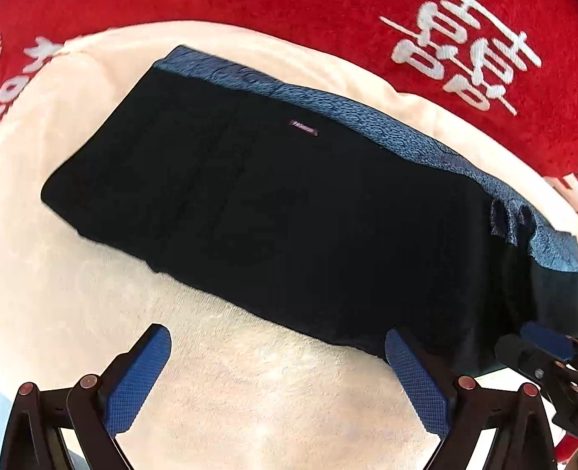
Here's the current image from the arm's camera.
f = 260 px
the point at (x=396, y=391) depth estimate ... 0.16 m
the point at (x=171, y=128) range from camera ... 0.16 m
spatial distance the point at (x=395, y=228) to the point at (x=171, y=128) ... 0.17 m
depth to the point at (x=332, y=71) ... 0.25 m
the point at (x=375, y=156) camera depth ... 0.19 m
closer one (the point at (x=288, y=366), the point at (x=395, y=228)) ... the point at (x=288, y=366)
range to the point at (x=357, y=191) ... 0.18 m
